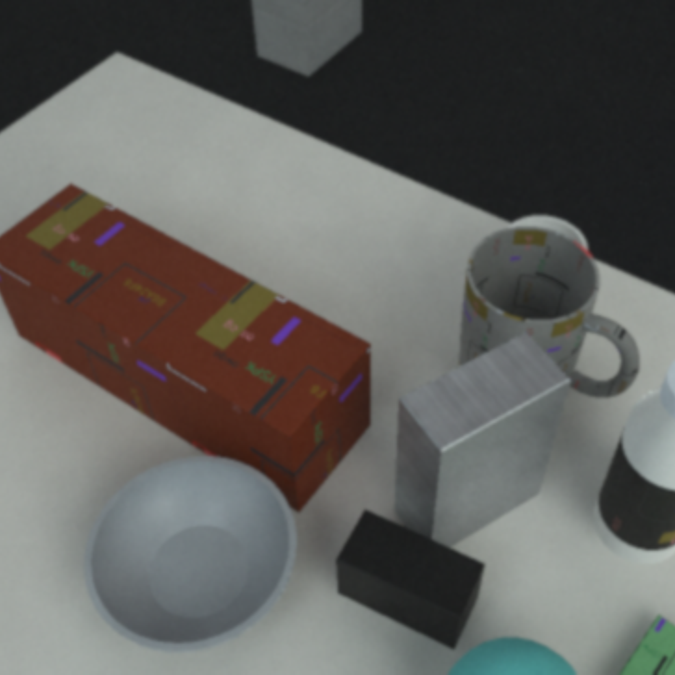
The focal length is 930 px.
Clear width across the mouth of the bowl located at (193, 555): 95 millimetres
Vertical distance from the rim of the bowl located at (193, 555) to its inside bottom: 26 millimetres
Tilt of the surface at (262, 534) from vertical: 51°
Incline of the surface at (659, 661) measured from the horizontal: 0°
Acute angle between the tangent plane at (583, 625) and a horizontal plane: 0°
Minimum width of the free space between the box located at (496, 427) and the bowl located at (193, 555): 55 millimetres
